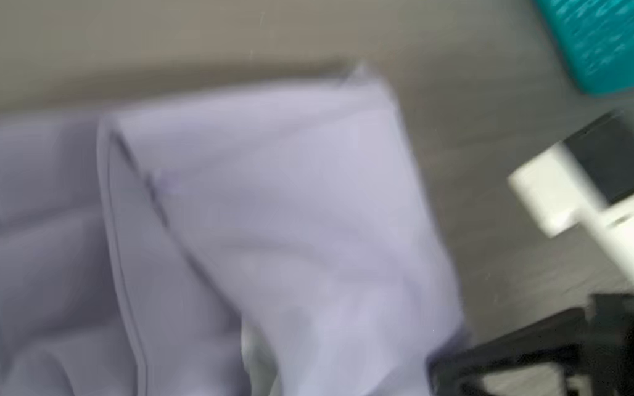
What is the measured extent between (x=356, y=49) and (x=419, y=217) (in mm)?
125

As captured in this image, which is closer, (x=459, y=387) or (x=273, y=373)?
(x=273, y=373)

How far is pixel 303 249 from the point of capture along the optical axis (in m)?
0.20

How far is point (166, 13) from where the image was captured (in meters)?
0.24

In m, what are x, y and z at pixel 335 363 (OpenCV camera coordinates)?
(0.007, 0.068, 0.182)

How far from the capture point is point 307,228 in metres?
0.20

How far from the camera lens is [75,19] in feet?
0.71

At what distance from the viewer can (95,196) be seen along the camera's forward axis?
0.19 metres

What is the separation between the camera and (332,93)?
23.3 centimetres

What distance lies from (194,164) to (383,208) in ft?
0.33

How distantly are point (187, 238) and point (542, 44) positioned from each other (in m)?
0.36

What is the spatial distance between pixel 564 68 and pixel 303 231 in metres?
0.32

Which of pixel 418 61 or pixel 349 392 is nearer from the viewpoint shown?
pixel 349 392

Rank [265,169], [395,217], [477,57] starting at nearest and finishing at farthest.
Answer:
[265,169] → [395,217] → [477,57]

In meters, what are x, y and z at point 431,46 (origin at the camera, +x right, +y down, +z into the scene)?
(0.084, -0.108, 0.331)

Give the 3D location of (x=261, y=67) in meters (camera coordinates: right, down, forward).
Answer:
(-0.036, -0.076, 0.259)

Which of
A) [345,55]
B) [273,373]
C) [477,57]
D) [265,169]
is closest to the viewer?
[273,373]

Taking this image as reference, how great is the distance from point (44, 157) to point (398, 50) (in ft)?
0.80

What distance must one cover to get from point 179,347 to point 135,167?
0.08m

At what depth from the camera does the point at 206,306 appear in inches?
6.73

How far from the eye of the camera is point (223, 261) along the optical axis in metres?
0.18

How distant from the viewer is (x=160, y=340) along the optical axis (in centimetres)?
15.7

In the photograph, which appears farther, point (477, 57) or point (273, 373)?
point (477, 57)
